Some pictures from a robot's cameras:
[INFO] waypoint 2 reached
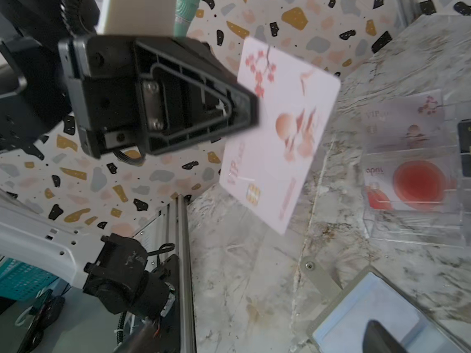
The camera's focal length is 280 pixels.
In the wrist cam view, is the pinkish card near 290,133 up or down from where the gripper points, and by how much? up 45 millimeters
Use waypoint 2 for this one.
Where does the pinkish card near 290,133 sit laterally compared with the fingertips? right 14 millimeters
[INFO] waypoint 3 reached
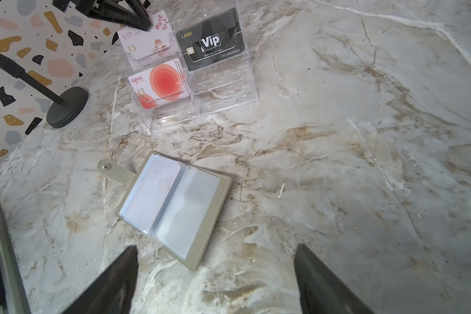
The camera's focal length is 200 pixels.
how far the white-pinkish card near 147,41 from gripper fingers 314 millimeters
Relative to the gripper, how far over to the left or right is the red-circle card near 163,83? left 87 millimeters
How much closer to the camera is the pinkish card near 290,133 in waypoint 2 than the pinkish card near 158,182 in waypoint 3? 140 millimeters
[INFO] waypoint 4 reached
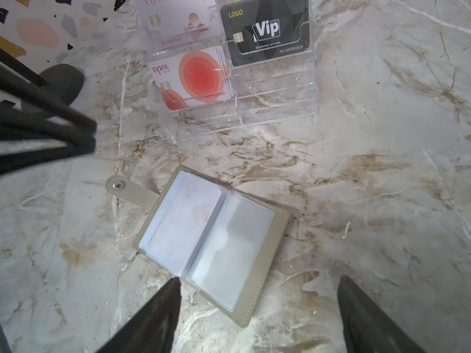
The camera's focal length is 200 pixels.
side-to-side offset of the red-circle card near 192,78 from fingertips left 84 millimeters
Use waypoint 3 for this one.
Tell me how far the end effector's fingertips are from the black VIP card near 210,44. 269 millimeters
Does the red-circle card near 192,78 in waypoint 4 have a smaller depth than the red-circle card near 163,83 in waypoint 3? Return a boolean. true
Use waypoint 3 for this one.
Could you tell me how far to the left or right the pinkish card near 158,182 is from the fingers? left 82 millimeters
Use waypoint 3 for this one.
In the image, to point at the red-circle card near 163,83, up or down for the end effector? up
